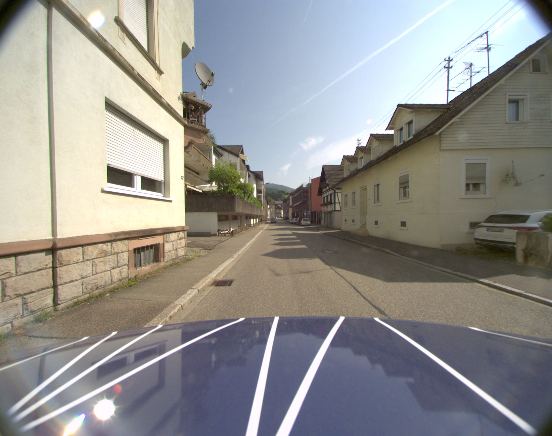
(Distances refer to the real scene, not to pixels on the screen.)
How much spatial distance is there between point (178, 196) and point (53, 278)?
12.7 ft

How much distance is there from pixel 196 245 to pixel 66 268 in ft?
27.4

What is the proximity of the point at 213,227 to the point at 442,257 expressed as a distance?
13925mm

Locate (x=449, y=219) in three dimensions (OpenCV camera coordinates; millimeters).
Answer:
(7475, -38, 8419)

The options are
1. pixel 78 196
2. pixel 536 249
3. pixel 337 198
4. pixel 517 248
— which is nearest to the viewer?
pixel 78 196

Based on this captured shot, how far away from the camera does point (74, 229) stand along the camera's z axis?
313 cm

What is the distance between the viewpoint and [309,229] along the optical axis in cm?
2733

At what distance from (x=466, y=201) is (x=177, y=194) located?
38.1 feet

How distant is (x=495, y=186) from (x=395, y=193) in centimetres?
404

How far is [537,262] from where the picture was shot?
5.28 metres

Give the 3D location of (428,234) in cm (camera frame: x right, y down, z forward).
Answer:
(712, 68, 912)

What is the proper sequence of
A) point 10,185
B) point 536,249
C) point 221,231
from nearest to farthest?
point 10,185 → point 536,249 → point 221,231

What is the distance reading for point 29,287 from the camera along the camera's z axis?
2.57 meters

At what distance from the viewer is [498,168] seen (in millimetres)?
8403

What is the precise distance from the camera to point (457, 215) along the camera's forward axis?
8458mm

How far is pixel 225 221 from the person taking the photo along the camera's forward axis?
18970 millimetres

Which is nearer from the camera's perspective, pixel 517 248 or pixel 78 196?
pixel 78 196

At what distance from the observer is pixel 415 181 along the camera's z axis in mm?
9961

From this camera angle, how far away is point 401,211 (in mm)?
11182

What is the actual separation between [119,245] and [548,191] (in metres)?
15.7

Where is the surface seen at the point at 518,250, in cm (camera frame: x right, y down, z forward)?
(705, 90, 567)

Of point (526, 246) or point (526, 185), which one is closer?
point (526, 246)

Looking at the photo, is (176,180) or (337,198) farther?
(337,198)
